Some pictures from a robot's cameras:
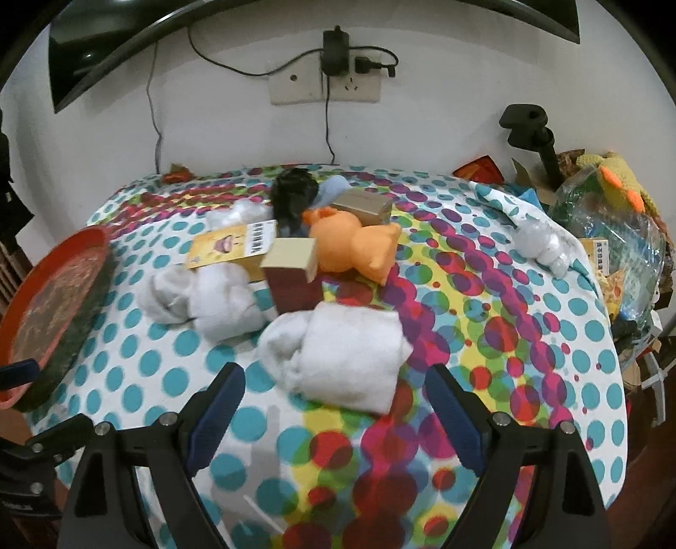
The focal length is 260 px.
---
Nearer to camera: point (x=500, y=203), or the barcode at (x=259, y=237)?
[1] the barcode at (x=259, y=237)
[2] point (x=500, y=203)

[1] the barcode at (x=259, y=237)

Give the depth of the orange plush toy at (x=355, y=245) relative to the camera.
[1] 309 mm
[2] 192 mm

[2] 192 mm

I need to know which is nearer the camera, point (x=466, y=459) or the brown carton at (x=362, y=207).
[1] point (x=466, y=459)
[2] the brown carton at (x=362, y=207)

[1] point (x=466, y=459)

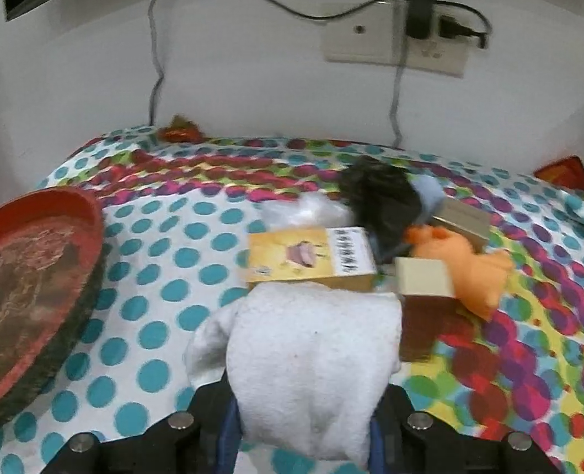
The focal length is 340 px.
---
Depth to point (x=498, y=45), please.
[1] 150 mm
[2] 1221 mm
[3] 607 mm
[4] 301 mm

[4] 301 mm

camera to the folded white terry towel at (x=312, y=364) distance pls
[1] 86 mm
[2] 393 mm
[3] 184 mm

[1] 86 mm

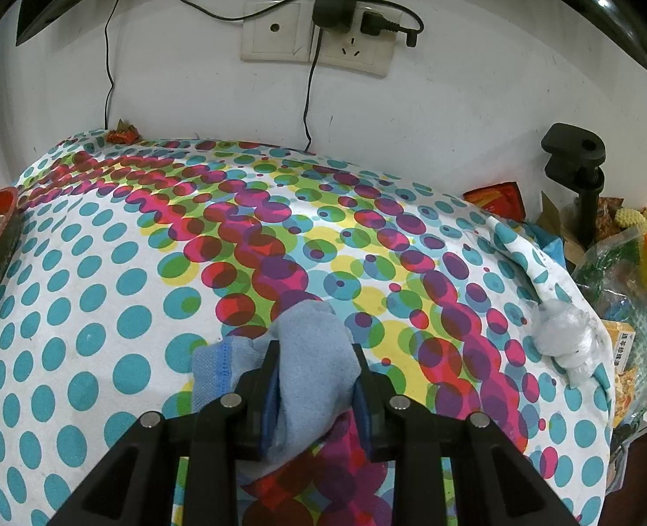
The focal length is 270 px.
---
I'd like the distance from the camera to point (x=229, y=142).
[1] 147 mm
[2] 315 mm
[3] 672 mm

[2] 315 mm

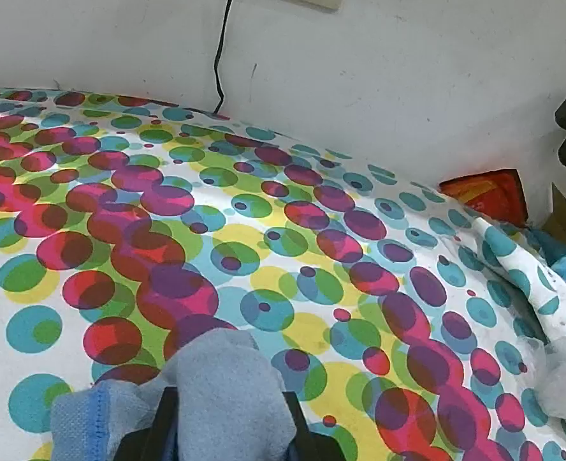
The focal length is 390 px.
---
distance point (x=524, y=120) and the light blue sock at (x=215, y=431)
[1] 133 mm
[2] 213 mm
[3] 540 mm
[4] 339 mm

[4] 339 mm

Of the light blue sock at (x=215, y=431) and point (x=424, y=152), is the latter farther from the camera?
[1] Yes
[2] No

[1] Yes

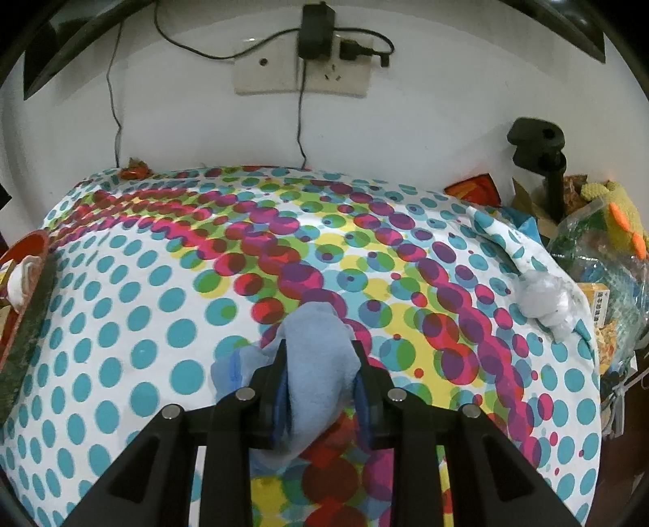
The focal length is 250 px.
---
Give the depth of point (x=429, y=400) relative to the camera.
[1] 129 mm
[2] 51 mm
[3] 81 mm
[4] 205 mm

[1] 129 mm

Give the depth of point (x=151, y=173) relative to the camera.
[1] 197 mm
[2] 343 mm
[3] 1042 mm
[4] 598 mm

[2] 343 mm

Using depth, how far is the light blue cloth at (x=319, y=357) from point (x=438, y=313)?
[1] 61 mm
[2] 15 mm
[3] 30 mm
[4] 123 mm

[4] 123 mm

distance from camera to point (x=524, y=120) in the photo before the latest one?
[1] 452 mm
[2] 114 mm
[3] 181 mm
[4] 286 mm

[4] 286 mm

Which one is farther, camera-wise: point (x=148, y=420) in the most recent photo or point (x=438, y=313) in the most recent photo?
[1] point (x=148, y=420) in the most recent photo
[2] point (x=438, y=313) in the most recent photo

[2] point (x=438, y=313) in the most recent photo

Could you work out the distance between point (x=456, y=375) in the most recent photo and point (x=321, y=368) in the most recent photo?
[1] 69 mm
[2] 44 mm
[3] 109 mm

[3] 109 mm

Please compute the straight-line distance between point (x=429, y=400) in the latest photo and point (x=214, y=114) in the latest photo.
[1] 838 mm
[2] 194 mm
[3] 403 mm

[3] 403 mm

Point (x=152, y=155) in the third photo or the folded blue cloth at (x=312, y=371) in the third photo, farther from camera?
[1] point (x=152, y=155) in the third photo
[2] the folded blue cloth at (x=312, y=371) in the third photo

[1] point (x=152, y=155) in the third photo

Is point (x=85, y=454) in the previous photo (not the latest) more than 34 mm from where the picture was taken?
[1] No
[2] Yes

[2] Yes

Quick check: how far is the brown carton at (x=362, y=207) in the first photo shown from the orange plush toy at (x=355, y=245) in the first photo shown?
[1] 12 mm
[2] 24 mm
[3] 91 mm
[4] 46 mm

[4] 46 mm

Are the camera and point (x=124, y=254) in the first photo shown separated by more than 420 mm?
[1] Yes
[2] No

[2] No

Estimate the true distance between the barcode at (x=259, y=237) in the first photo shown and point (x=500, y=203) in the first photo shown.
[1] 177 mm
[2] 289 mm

[2] 289 mm

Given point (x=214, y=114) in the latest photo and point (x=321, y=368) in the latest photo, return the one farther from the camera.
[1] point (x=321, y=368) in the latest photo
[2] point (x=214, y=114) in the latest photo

[2] point (x=214, y=114) in the latest photo

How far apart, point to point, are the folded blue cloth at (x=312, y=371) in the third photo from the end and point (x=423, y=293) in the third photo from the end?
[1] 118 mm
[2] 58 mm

[1] 118 mm

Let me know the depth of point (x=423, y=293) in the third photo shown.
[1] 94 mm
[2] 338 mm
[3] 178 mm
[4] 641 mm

[3] 178 mm

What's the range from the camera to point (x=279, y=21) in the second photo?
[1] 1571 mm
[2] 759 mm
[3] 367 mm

[3] 367 mm

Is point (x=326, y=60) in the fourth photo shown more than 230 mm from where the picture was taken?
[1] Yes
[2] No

[1] Yes

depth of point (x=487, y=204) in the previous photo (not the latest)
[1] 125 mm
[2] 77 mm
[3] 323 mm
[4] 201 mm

[3] 323 mm

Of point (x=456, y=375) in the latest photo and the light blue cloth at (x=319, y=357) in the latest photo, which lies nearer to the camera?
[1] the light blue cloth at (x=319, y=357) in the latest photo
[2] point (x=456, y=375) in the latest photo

[1] the light blue cloth at (x=319, y=357) in the latest photo

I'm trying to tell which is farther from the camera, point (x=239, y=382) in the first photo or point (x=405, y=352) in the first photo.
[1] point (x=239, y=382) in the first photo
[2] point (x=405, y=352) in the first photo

[2] point (x=405, y=352) in the first photo

